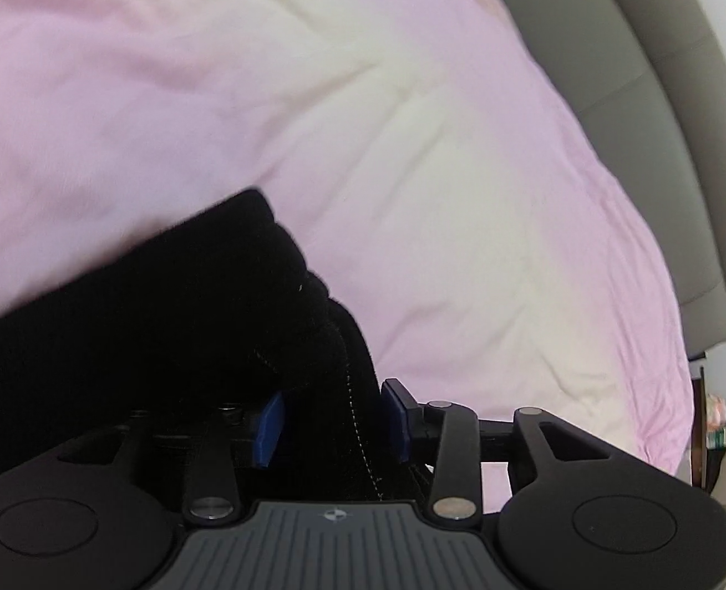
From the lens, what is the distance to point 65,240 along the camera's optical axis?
133 mm

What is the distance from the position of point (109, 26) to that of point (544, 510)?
0.265m

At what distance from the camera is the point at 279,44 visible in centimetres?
22.7

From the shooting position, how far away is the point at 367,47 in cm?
28.5

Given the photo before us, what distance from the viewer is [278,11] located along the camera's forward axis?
0.757 feet

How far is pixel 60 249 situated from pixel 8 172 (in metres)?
0.045

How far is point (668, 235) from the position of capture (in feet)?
2.864

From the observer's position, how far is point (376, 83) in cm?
28.5

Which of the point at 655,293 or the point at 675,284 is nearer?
the point at 655,293

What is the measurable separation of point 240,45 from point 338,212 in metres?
0.123

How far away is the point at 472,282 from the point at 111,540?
0.312 meters

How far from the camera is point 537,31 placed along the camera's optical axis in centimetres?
71.6

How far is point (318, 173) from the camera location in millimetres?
233

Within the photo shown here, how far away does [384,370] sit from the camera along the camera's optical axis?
240mm

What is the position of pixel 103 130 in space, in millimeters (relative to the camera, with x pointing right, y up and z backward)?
(-119, 76, -150)

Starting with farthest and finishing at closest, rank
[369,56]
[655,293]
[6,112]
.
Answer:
[655,293] > [369,56] > [6,112]

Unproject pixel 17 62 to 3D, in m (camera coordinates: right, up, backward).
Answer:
(-0.165, 0.113, -0.119)

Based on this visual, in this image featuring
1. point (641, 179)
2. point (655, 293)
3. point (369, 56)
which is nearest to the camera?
point (369, 56)

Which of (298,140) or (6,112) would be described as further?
(298,140)

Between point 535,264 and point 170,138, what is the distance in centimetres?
36.7

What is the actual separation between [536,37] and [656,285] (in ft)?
1.938

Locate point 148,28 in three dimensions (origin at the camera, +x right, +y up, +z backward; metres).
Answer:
(-0.117, 0.150, -0.170)

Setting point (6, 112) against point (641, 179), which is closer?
point (6, 112)
